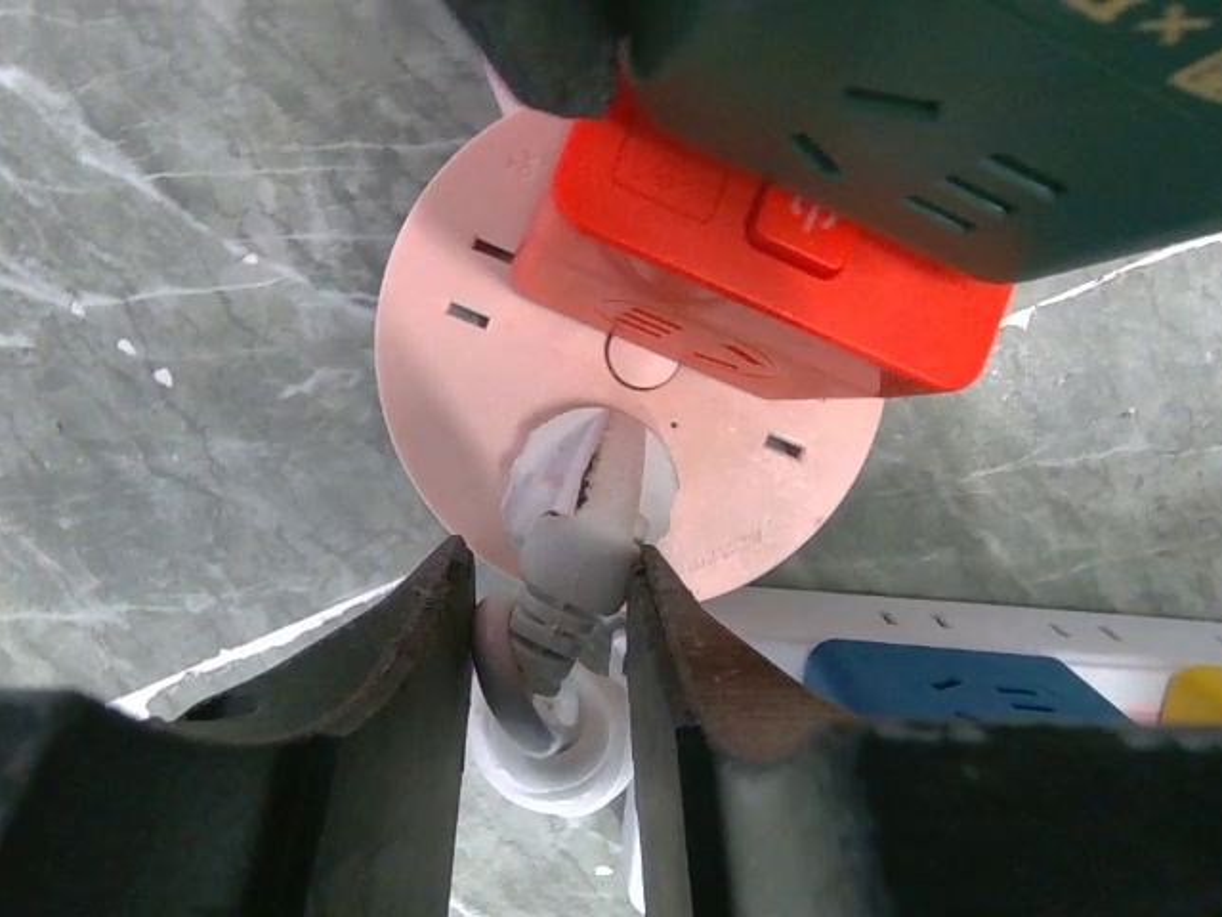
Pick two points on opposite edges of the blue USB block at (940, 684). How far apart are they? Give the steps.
True span ≈ 5.9 cm
Edges: (804, 673), (1107, 699)
Span in the image = √((1107 - 804)² + (699 - 673)²) = 304 px
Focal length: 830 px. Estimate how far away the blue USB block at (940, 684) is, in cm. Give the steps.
Distance = focal length · true span / span in the image = 830 · 5.9 / 304 = 16.1 cm
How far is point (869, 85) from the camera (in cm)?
6.4
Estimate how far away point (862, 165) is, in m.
0.078
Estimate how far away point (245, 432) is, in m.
0.197
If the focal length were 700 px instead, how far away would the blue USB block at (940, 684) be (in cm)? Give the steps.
Distance = focal length · true span / span in the image = 700 · 5.9 / 304 = 13.6 cm
